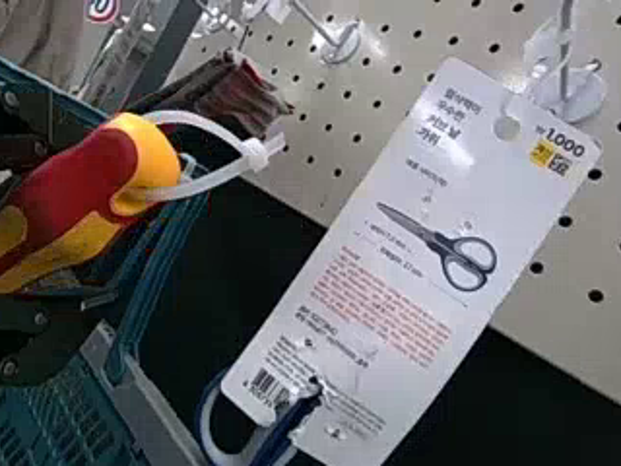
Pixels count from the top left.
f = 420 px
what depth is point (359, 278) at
179mm, roughly.
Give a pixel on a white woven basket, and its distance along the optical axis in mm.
I don't see any white woven basket in this image.
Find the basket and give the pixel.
(41, 418)
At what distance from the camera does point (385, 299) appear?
Roughly 178mm.
